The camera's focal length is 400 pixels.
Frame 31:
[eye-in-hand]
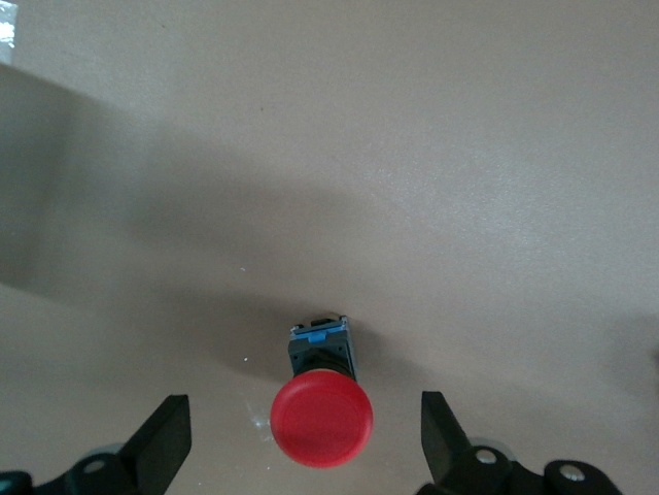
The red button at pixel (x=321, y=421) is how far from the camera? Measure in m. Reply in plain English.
Its depth is about 0.159 metres.
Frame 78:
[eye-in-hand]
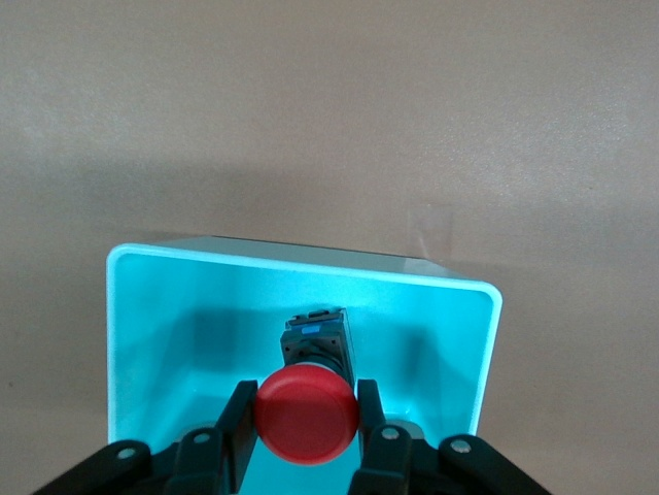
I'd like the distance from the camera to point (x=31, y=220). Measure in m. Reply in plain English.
It's about 0.214 metres away.
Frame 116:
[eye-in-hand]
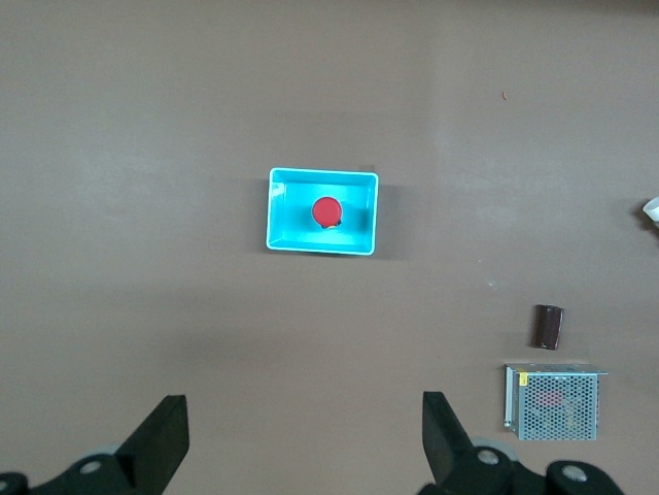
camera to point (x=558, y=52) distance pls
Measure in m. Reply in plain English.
Maybe 0.570 metres.
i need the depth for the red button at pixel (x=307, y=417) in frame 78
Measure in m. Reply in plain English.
The red button at pixel (x=307, y=417) in frame 78 sits about 0.150 metres away.
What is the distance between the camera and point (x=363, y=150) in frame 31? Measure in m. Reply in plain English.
0.209 metres from the camera.
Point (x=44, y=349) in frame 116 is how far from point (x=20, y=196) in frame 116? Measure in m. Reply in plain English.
I'd say 0.244 metres.
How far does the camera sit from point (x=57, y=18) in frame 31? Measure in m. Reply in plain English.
The depth is 0.198 metres.
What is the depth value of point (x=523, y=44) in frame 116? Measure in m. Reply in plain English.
0.571 metres from the camera.
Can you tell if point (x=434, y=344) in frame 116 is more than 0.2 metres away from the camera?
yes
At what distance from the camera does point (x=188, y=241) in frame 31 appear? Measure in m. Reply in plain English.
That's 0.217 metres.
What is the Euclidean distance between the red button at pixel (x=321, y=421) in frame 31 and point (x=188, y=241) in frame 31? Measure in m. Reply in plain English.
approx 0.119 metres
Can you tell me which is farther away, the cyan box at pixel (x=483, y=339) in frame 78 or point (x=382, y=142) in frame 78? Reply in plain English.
Point (x=382, y=142) in frame 78, by depth.
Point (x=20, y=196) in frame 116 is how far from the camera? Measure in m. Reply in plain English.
Close to 0.617 metres.
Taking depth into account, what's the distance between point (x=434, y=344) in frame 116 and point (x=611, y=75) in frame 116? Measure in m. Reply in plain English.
That's roughly 0.467 metres.
